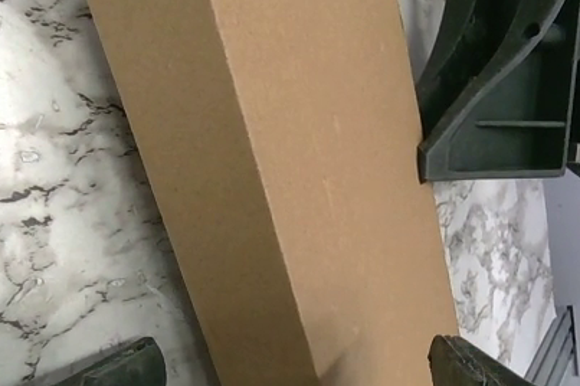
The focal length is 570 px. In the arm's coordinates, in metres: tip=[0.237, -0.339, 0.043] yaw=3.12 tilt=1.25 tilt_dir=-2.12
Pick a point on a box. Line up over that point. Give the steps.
Box: pixel (255, 48)
Spot straight below the gripper: (296, 348)
Error right in the picture ≈ -0.028 m
Error up in the picture ≈ 0.067 m
Picture right, in the arm's axes = (cos(yaw), sin(yaw)) = (cos(3.12), sin(3.12)) = (-1.000, 0.022)
Picture up, in the arm's axes = (-sin(yaw), cos(yaw)) = (-0.022, -1.000)
Move = error right × picture right + error up × picture up = -0.028 × (-1.000, 0.022) + 0.067 × (-0.022, -1.000) = (0.027, -0.068) m
New position = tip + move = (0.237, -0.339) + (0.027, -0.068) = (0.264, -0.407) m
Distance to move = √(0.027² + (-0.068)²) = 0.073 m
Already lined up (within 0.02 m)? 0.073 ≥ 0.02, so no
